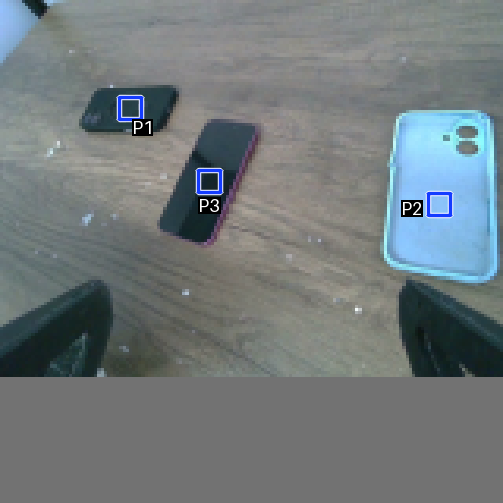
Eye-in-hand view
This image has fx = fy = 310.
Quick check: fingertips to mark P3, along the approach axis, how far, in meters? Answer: 0.235
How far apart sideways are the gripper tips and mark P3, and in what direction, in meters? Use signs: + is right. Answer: -0.049
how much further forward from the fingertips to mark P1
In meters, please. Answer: 0.365
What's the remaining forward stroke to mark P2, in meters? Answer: 0.155
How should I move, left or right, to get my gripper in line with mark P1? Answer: left
